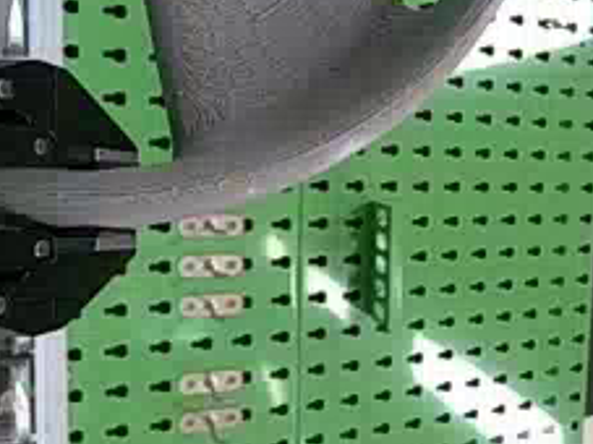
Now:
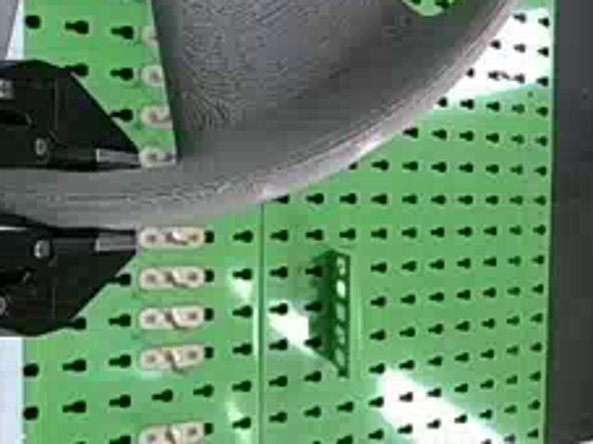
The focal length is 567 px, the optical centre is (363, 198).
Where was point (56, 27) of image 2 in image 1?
out of view
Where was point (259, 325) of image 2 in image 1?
[298, 276]
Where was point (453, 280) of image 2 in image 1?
[496, 237]
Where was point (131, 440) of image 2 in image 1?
[172, 385]
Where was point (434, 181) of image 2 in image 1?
[479, 134]
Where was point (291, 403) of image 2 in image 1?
[329, 356]
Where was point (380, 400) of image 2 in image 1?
[418, 357]
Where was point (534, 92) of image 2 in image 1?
[586, 42]
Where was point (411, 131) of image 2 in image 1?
[456, 82]
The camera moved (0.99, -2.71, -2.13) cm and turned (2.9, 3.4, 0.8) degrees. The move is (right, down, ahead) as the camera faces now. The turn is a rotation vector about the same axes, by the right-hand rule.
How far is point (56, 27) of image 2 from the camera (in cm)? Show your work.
In image 1: out of view, so can't triangulate
Depth by eye ≈ 64.2 cm
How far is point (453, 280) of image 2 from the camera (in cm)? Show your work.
In image 1: (496, 237)
Lens distortion: small
Corrected for the turn = (496, 237) rotated by (-2.9, -3.4, -0.8) degrees = (462, 264)
Shift in y = 264 - 280 = -16 px
Pixels from centre = 264 - 198 = 66 px
Depth = (focal length * move down - pixels from centre * move ahead) / shift = (567 * (-2.71) - 66 * (-2.13)) / (-16) = (-1536.57 - (-140.58)) / (-16) = -1395.99 / (-16) = 87.2 cm
